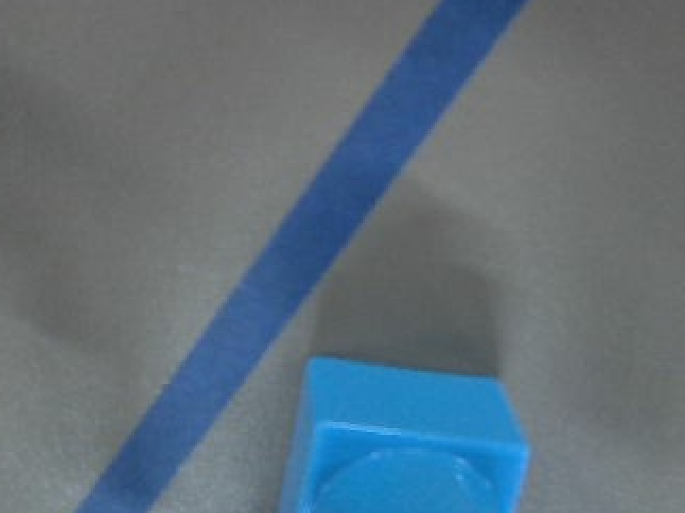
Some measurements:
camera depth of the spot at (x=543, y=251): 17.1cm
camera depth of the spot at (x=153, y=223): 16.7cm
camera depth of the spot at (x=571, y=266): 17.2cm
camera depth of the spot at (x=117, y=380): 17.8cm
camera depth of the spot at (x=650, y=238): 17.1cm
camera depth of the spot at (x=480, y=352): 17.9cm
